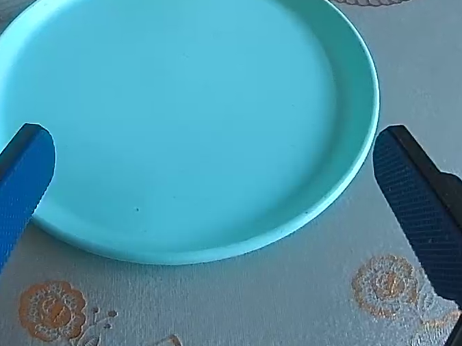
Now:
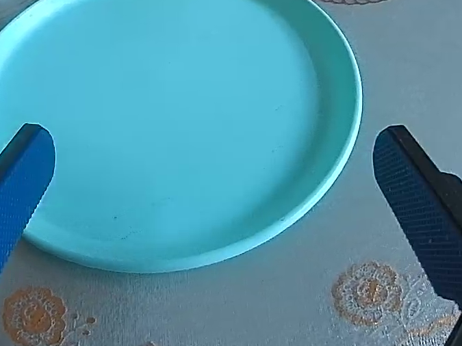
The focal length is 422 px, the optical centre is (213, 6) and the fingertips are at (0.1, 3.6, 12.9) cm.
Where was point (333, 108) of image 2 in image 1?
[350, 108]
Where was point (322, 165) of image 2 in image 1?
[341, 162]
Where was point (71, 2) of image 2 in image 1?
out of view
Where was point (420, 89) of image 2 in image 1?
[427, 92]
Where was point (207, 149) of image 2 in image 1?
[226, 144]
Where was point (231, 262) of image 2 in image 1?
[253, 255]
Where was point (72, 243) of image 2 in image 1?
[92, 235]
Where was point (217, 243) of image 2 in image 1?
[238, 236]
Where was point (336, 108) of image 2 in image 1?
[353, 108]
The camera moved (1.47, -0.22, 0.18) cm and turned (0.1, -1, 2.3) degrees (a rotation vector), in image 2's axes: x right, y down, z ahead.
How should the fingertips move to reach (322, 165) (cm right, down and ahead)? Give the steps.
Same point in image 1: (341, 162)
Lens distortion: too large to triangulate
Estimated depth: about 16.4 cm
Right of the camera: about 4.6 cm
Down from the camera: about 6.7 cm
Offset = (right, down, depth) - fingertips = (4.6, 6.7, 16.4) - (0.1, 3.6, 12.9) = (4.5, 3.1, 3.5) cm
If I closed now, would that point be between the fingertips? no
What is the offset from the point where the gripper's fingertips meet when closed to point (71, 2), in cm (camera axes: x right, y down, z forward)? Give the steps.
Same point in image 1: out of view, so can't triangulate
Estimated depth: about 26.9 cm
Right of the camera: about -9.4 cm
Down from the camera: about -0.3 cm
Offset = (right, down, depth) - fingertips = (-9.4, -0.3, 26.9) - (0.1, 3.6, 12.9) = (-9.5, -3.9, 14.0) cm
If I closed now, would that point be between the fingertips? no
